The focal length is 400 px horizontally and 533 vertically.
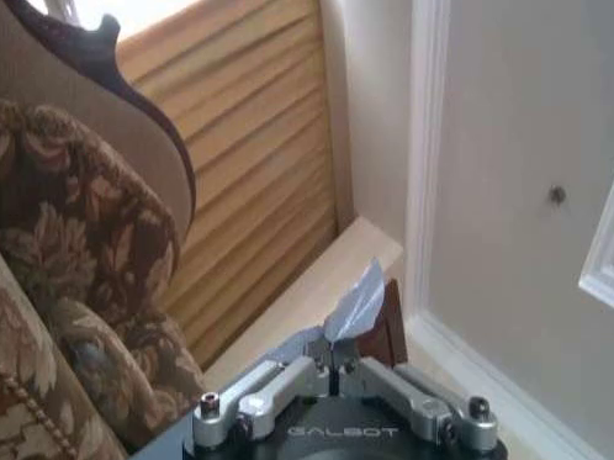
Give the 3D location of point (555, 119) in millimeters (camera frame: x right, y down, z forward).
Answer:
(1231, -413, 1959)

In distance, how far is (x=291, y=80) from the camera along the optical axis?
9.204ft

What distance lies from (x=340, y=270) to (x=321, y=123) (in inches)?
34.72

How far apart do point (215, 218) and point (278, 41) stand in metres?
0.993

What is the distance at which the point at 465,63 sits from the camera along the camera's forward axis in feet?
7.246

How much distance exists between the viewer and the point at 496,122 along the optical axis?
7.275 feet

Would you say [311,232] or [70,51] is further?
[311,232]

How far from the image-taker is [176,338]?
157.6cm

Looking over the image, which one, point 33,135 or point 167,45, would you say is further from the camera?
point 167,45

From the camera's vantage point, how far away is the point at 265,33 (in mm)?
2531

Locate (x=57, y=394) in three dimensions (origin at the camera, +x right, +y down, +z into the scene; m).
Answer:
(-0.418, 0.206, 0.675)

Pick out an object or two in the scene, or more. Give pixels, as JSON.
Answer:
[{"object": "garbage bag", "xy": [355, 302]}]

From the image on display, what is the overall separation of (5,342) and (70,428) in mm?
185

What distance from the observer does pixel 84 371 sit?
92.2cm

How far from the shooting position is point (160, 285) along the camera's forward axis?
1.566 metres

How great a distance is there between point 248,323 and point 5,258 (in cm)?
248.5

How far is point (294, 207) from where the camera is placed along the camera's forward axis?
3237 mm

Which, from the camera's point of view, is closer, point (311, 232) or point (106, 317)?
point (106, 317)
